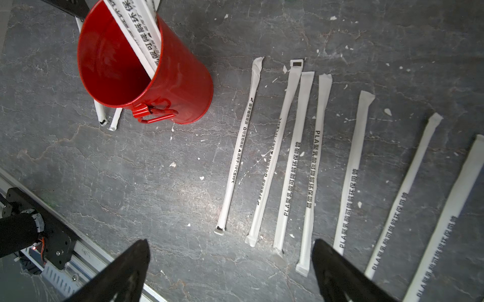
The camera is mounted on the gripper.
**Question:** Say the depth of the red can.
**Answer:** I'd say 6.8 inches.

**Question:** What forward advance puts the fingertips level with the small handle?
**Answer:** Estimated 4.3 inches.

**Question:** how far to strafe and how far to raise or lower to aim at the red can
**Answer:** Approximately 2.4 inches left and 2.2 inches up.

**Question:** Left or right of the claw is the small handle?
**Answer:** I'd say left.

